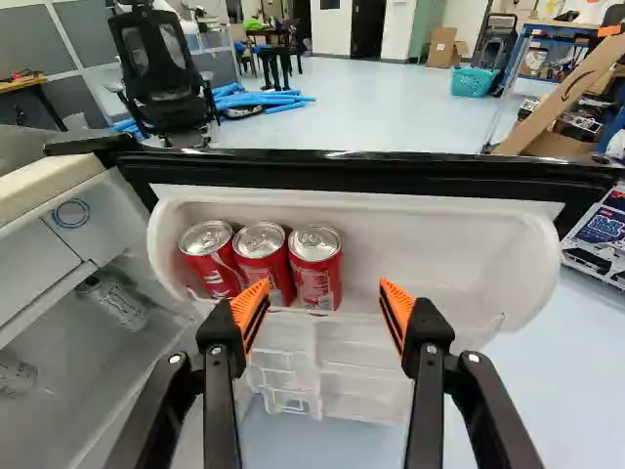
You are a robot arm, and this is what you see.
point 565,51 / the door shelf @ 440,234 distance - 4.53 metres
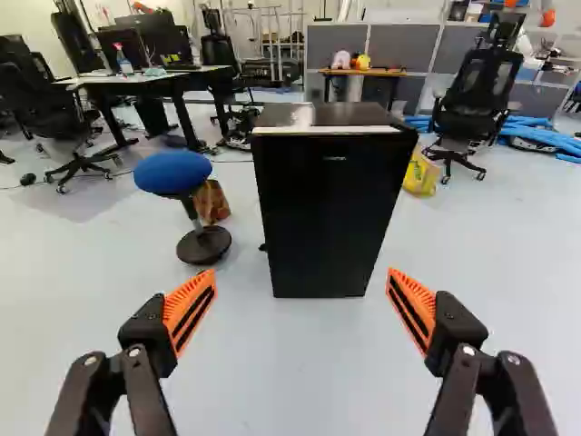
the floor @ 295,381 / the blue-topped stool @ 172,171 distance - 0.95 metres
